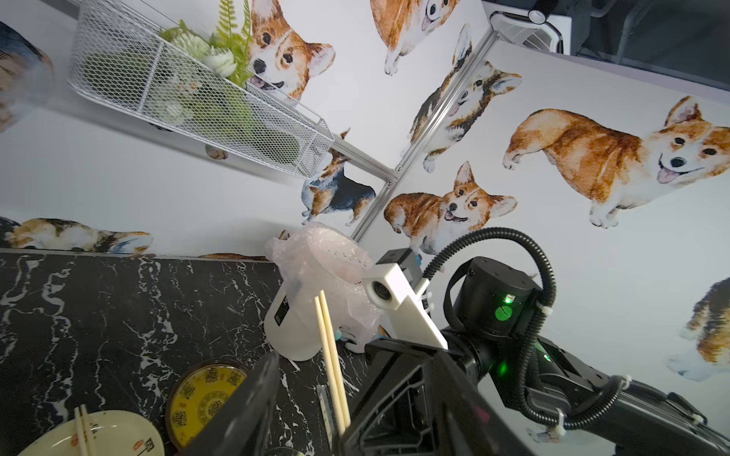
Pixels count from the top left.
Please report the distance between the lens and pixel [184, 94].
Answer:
368 mm
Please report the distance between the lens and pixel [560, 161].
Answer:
671 mm
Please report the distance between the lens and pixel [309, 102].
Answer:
626 mm
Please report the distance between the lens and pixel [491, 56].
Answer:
819 mm
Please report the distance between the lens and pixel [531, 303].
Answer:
237 mm
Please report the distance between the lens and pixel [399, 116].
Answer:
814 mm
